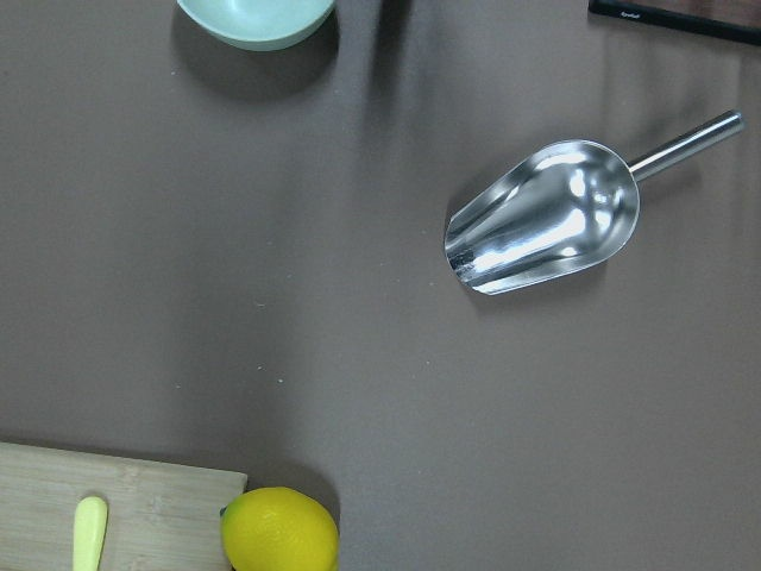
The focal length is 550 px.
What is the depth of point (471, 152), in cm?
45.5
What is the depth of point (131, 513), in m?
0.408
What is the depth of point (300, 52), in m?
0.452
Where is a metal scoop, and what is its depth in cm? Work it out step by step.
Position in the image: (561, 213)
Opposite edges: (576, 141), (619, 248)
Size in pixels = √((619 - 576)² + (248 - 141)²) = 115 px
Actual size ≈ 8.7 cm
Distance from the camera = focal length · actual size / size in pixels = 550 · 8.7 / 115 = 41.6 cm
